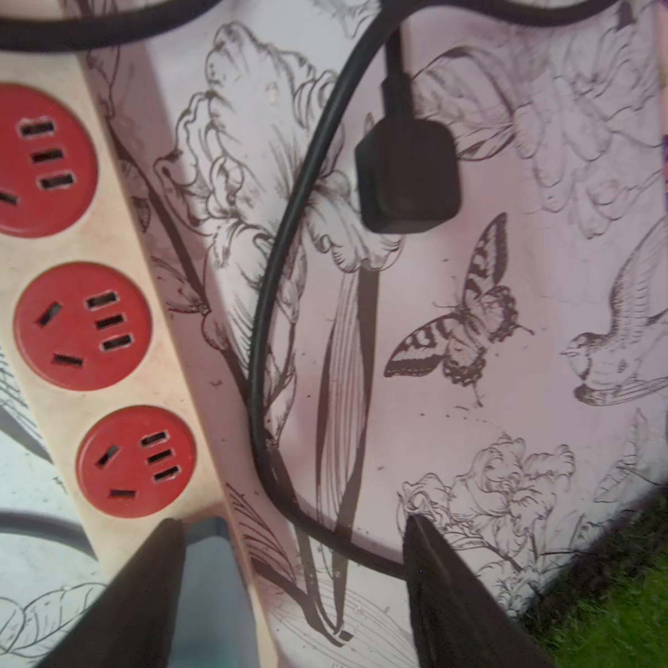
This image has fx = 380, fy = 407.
| fingertips to the power strip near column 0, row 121 along approach axis | 4.6 cm |
| the power strip left-right offset from the fingertips | 7.7 cm left |
| EE-frame vertical error the power strip | 8.9 cm up |
